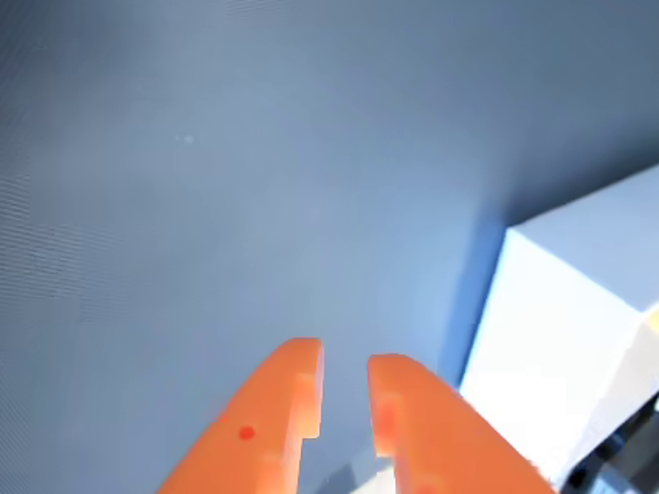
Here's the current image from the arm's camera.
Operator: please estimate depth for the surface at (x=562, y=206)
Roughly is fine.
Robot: It's about 34 cm away.
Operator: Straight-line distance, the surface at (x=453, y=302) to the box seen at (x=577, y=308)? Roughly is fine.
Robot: Around 7 cm.
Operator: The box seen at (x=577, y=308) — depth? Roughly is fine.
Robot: Approximately 29 cm.
